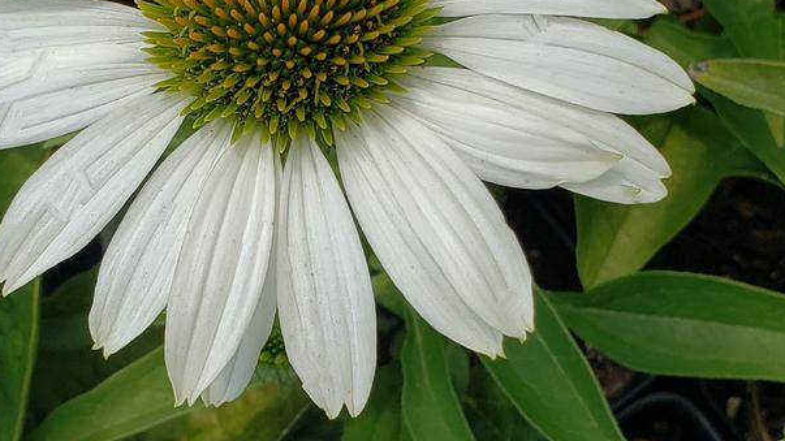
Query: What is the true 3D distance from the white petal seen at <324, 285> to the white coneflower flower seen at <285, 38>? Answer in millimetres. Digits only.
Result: 31
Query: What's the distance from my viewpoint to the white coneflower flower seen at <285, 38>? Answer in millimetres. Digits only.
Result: 200
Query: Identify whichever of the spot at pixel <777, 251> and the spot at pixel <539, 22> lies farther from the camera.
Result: spot at pixel <777, 251>
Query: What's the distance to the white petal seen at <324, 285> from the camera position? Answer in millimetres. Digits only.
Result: 184
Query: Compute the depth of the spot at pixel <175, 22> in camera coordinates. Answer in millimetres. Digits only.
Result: 201
